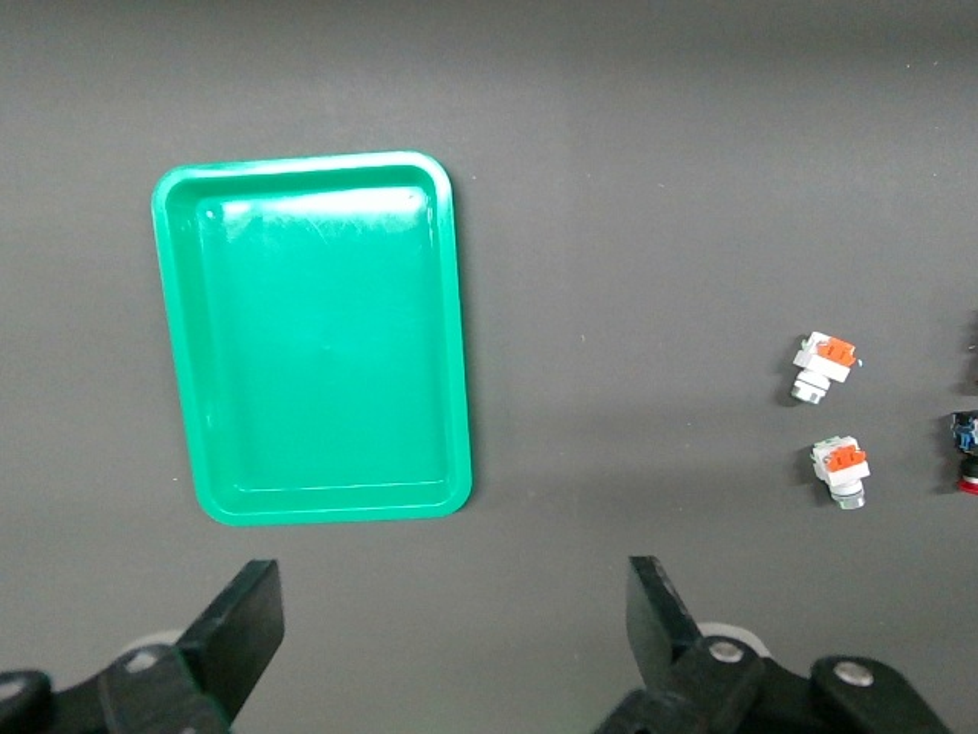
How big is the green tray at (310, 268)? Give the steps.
True size ≈ 33.2 cm
Edge pixels: (299, 159), (325, 521)
Size in pixels = √((325 − 299)² + (521 − 159)²) = 363 px
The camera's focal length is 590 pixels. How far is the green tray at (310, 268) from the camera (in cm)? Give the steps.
Depth = focal length × true size / size in pixels = 590 × 33.2 / 363 = 54.0 cm
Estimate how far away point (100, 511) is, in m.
0.600
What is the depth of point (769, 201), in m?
0.532
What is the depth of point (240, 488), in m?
0.587
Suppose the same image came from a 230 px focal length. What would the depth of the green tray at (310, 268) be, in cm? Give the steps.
Depth = focal length × true size / size in pixels = 230 × 33.2 / 363 = 21.0 cm
